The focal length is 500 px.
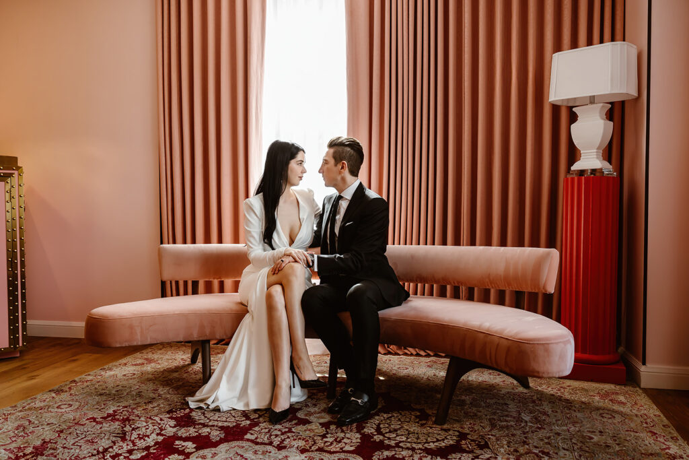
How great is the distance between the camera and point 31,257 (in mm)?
3811

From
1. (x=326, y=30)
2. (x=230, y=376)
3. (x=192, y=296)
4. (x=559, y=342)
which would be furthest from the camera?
(x=326, y=30)

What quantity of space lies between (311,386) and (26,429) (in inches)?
44.0

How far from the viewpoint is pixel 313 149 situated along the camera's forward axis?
342 cm

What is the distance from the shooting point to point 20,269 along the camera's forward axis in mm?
3209

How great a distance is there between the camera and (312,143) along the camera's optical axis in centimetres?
342

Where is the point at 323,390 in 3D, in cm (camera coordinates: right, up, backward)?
(-10, -78, -245)

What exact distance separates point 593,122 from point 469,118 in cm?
71

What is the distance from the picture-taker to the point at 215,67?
3500 mm

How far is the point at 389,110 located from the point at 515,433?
6.79 feet

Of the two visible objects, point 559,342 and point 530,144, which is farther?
point 530,144

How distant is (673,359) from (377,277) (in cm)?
154

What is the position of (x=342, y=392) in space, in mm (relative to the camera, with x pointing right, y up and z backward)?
(-10, -685, -2117)

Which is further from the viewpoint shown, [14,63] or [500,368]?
[14,63]

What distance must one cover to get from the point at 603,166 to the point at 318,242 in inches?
60.1

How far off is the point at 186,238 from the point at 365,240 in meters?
1.72

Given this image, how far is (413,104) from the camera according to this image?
10.5 ft

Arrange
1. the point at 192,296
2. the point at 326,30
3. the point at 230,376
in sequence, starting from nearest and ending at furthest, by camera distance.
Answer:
1. the point at 230,376
2. the point at 192,296
3. the point at 326,30

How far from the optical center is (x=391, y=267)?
2.64 meters

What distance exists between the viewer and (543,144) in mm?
2932

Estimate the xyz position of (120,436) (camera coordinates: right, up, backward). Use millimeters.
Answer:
(-839, -774, -1879)

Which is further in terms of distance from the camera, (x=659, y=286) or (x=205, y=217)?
(x=205, y=217)

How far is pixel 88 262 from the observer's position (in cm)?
373
